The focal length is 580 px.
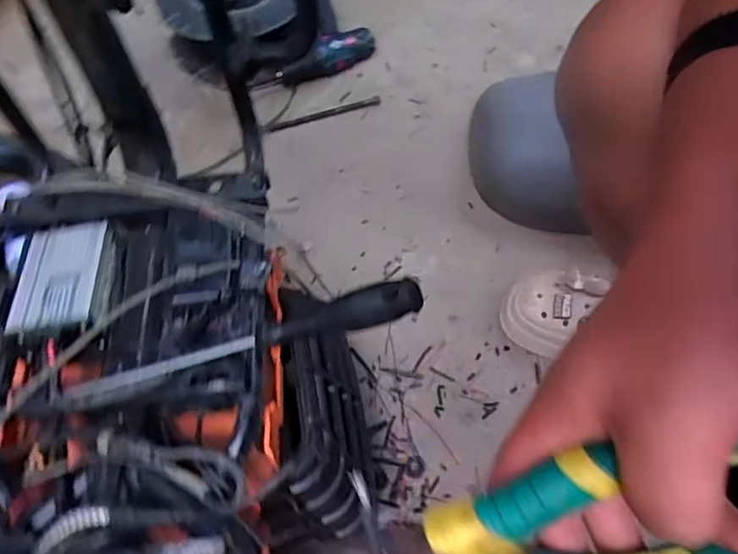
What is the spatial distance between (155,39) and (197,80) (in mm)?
180

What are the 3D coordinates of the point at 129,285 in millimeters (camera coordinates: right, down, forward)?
(-208, 7, 507)

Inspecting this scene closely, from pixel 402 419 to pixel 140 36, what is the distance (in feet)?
3.085

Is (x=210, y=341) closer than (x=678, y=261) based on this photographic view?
No

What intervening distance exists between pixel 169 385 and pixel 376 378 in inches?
14.29

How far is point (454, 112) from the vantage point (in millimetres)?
1017

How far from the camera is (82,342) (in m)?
0.447

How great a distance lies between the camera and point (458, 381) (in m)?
0.747

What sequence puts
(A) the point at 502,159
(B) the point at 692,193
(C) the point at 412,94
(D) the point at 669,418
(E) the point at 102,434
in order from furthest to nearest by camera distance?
(C) the point at 412,94 > (A) the point at 502,159 > (E) the point at 102,434 > (B) the point at 692,193 > (D) the point at 669,418

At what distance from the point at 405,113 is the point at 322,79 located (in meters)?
0.177

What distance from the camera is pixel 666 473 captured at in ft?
0.571

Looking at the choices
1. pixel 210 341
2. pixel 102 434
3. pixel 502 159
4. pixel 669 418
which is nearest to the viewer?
pixel 669 418

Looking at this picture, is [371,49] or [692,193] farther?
[371,49]

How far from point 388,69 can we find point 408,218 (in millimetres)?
362

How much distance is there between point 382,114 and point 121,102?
1.971 ft

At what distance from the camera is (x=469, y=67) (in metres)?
1.125

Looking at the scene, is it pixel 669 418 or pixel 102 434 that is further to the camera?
pixel 102 434

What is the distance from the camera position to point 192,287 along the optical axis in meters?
0.476

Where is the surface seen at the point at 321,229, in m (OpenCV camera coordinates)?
(-0.072, -0.073, 0.873)

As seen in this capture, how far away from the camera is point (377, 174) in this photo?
3.090 feet

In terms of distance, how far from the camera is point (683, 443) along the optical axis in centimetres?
17.4

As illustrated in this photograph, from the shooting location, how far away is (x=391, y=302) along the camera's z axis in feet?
1.202

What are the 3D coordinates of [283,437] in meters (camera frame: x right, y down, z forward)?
(-0.070, 0.133, 0.485)
